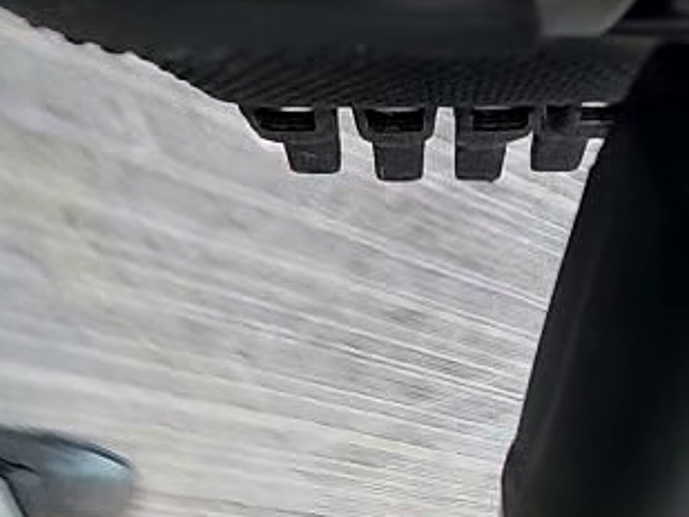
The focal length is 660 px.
Identify the one closer to the camera: the surface at (108, 34) or the surface at (201, 402). Answer in JSON.
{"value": "surface at (108, 34)"}
what is distance of the surface at (85, 495) to the camera
In m, please. Answer in JSON.
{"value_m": 0.592}
distance camera the surface at (241, 232)
In m, please. Answer in JSON.
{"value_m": 0.642}
Distance of the surface at (23, 388) from the lens? In m, please. Answer in JSON.
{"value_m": 0.589}
I need to know: is the surface at (195, 172) over 0.3 m from the camera? Answer in JSON.
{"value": true}
What is the true 3D distance from the surface at (23, 388) to the surface at (108, 34)? In m, please. Answer in JSON.
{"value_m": 0.591}
The surface at (85, 495) and the surface at (201, 402): distance? In m, please. Answer in JSON.
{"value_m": 0.123}
How far does the camera sit from the surface at (389, 241)? In m, please. Answer in JSON.
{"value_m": 0.704}
